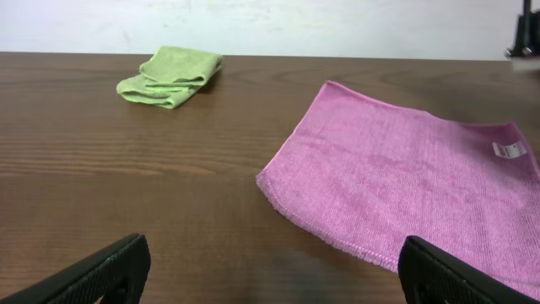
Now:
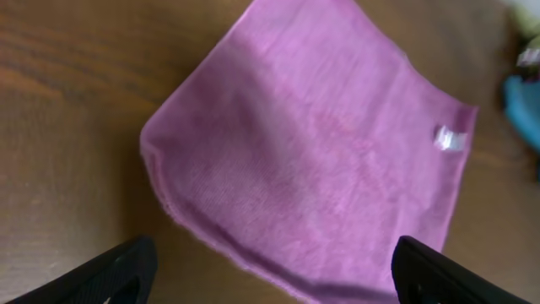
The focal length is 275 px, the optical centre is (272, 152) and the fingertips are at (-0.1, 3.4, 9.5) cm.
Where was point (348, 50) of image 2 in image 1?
[378, 120]
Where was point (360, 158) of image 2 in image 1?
[418, 176]
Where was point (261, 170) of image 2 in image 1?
[337, 191]
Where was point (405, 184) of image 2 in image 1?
[479, 189]
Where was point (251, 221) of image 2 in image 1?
[338, 223]
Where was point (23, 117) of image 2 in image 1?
[191, 184]
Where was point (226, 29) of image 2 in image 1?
[292, 130]
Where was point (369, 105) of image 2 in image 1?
[411, 145]
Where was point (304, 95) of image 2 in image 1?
[354, 149]
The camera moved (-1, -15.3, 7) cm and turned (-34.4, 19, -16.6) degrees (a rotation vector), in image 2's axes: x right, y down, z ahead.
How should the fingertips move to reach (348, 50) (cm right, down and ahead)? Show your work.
Match in image 1: (378, 120)
Lens distortion: small
Corrected for the turn = (378, 120) rotated by (34.4, -19, 16.6) degrees = (327, -45)
Parallax in y = -45 − 50 = -95 px
Pixels from centre = -45 − 152 = -197 px
Depth = (focal length × move down − pixels from centre × move ahead) / parallax = (275 × (-15.3) − (-197) × 7) / (-95) = (-4207.5 − (-1379)) / (-95) = -2828.5 / (-95) = 29.8 cm
Right of the camera = (x − centre x) × depth / focal length = (348 − 272) × 29.8 / 275 = 8.2 cm
Down from the camera = (y − centre y) × depth / focal length = (50 − 152) × 29.8 / 275 = -11.1 cm
Offset = (right, down, depth) − fingertips = (8.2, -11.1, 29.8) − (-0.1, 3.4, 9.5) = (8.3, -14.5, 20.3) cm
Is that point where the fingertips would close? no
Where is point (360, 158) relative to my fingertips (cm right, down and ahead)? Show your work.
Match in image 1: (418, 176)
Lens distortion: small
Corrected for the turn = (418, 176) rotated by (34.4, -19, 16.6) degrees = (334, 35)
Parallax in y = 35 − 158 = -123 px
Pixels from centre = 35 − 152 = -117 px
Depth = (focal length × move down − pixels from centre × move ahead) / parallax = (275 × (-15.3) − (-117) × 7) / (-123) = (-4207.5 − (-819)) / (-123) = -3388.5 / (-123) = 27.5 cm
Right of the camera = (x − centre x) × depth / focal length = (360 − 272) × 27.5 / 275 = 8.8 cm
Down from the camera = (y − centre y) × depth / focal length = (158 − 152) × 27.5 / 275 = 0.6 cm
Offset = (right, down, depth) − fingertips = (8.8, 0.6, 27.5) − (-0.1, 3.4, 9.5) = (8.9, -2.8, 18.0) cm
Is that point where the fingertips would close? no
